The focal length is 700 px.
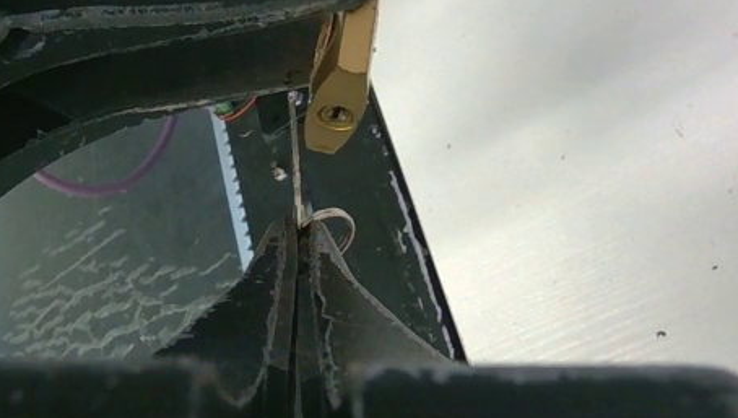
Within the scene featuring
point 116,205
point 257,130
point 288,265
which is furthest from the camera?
point 116,205

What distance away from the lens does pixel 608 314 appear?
0.35 meters

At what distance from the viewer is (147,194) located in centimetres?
54.9

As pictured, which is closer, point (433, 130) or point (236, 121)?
point (433, 130)

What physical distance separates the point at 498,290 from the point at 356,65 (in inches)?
9.68

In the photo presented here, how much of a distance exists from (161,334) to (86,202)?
15.9 cm

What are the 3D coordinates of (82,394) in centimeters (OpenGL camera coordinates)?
(-1.4, -0.9, -3.3)

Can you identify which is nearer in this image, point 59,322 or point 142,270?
point 142,270

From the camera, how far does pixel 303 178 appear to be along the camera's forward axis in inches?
18.26

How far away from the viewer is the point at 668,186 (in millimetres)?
350

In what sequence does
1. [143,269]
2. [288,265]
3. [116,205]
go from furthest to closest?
1. [116,205]
2. [143,269]
3. [288,265]

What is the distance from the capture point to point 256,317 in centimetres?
9.2

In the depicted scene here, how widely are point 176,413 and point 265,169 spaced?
456 millimetres

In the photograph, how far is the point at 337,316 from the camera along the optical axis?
9.4cm

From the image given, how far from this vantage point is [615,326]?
1.147 feet

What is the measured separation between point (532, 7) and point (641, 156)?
4.33 inches

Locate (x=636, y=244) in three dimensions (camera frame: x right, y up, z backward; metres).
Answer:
(0.127, -0.016, -0.352)

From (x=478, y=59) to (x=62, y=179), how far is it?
0.40 meters

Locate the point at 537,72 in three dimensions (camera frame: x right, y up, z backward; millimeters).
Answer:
(93, 77, -397)

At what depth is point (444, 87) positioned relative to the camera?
42.8 cm

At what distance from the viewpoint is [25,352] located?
0.59 meters

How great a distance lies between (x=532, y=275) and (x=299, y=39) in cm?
24.2

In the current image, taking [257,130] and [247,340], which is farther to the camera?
[257,130]
